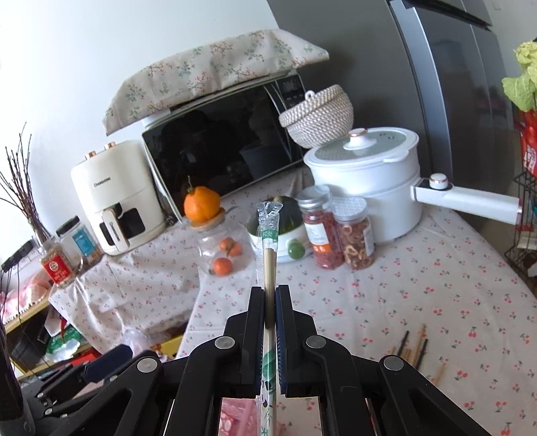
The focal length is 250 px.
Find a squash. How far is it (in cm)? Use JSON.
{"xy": [202, 202], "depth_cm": 50.3}
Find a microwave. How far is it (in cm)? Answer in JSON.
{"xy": [226, 140], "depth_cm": 61.2}
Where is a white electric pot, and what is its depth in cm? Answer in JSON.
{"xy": [373, 164], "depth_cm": 36.9}
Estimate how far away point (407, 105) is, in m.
0.541
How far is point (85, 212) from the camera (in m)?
0.599
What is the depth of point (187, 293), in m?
0.710
